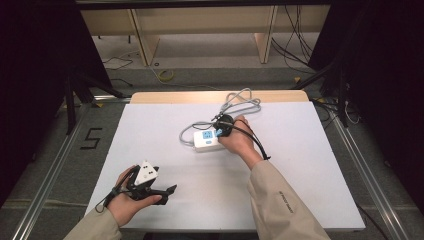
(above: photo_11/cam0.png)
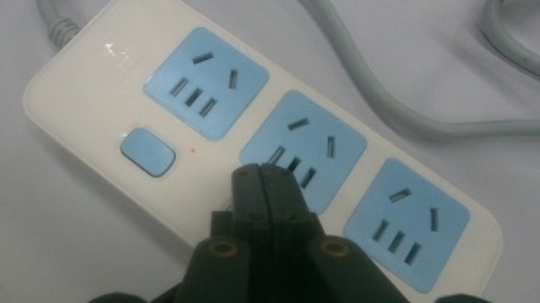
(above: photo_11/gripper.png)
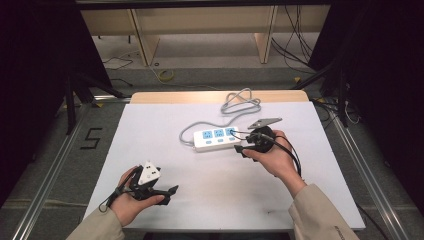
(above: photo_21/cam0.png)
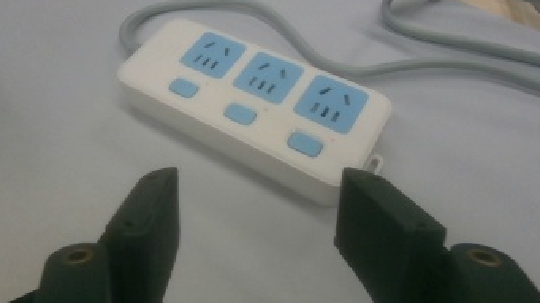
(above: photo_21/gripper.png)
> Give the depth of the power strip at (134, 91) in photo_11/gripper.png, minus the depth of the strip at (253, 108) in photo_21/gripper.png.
-83 millimetres
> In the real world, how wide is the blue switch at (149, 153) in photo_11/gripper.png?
11 millimetres
